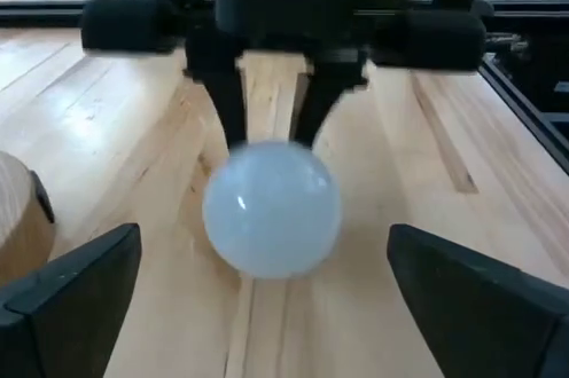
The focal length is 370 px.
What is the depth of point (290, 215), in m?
0.152
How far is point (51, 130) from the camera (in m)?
0.312
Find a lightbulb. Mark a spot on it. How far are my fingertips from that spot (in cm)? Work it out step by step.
Where the fingertips would meet: at (267, 239), depth ~ 11.0 cm
Lightbulb: at (271, 207), depth ~ 15.1 cm
Forward = object depth - fingertip depth = 15.1 - 11.0 = 4.1 cm
Right of the fingertips ~ 0.6 cm
Down from the fingertips ~ -0.6 cm
Distance = sqrt(forward**2 + right**2 + down**2) = sqrt(4.1**2 + 0.6**2 + (-0.6)**2) = 4.2 cm
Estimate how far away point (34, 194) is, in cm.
20.5
